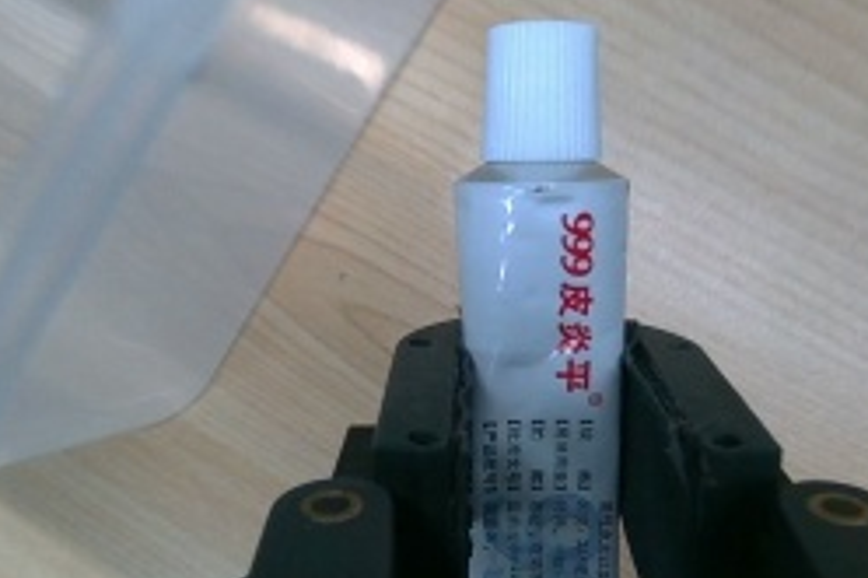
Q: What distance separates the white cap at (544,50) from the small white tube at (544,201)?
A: approximately 0.7 inches
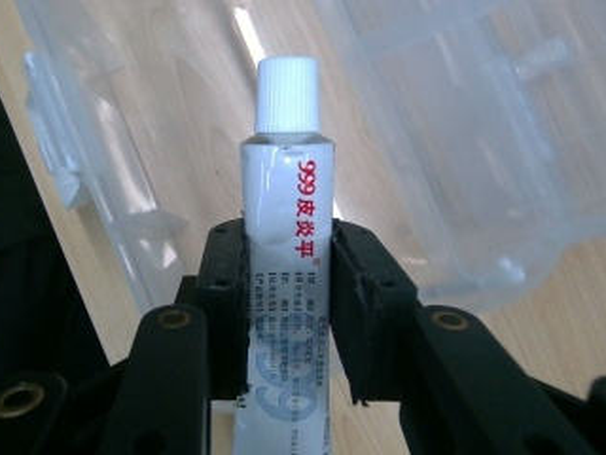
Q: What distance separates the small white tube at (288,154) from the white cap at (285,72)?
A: approximately 0.8 inches
